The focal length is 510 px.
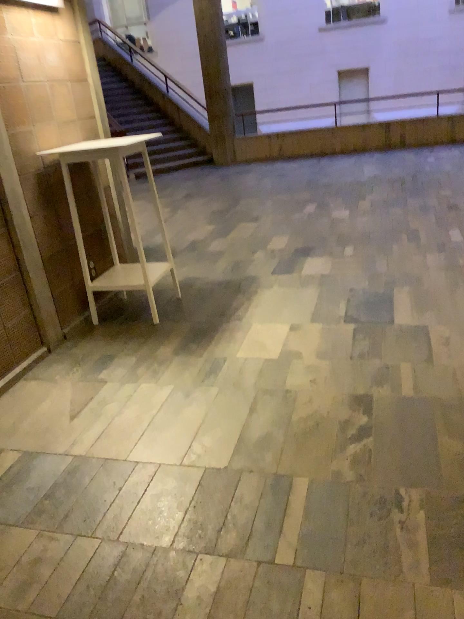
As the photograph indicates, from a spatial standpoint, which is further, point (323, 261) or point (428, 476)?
point (323, 261)

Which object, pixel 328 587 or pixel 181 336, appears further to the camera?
pixel 181 336

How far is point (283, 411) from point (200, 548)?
83cm

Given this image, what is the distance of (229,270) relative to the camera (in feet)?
13.8

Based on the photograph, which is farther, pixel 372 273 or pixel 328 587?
pixel 372 273

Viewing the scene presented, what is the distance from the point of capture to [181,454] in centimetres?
220

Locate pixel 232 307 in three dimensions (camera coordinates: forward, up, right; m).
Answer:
(3.60, -0.03, 0.01)

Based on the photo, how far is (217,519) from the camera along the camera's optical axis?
1821 millimetres

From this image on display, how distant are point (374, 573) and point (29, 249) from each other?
249 cm

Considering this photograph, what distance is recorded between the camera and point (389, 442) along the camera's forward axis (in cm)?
209

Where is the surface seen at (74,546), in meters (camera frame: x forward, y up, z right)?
(1.80, -0.85, -0.55)

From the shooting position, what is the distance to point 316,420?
2.29m

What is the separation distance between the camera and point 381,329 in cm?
303

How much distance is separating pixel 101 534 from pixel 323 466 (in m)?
0.87

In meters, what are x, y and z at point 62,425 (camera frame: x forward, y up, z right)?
(2.50, -0.60, -0.82)

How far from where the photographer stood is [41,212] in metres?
3.23

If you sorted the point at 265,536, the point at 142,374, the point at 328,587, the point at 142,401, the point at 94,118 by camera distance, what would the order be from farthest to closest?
the point at 94,118 > the point at 142,374 > the point at 142,401 > the point at 265,536 > the point at 328,587

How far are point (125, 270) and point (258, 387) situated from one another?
171 cm

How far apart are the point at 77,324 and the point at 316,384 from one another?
1820 mm

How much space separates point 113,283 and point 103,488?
196 centimetres

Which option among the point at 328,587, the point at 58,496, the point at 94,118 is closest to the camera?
the point at 328,587

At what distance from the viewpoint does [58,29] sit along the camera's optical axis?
3.40 metres

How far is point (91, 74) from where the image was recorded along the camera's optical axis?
3.84 metres
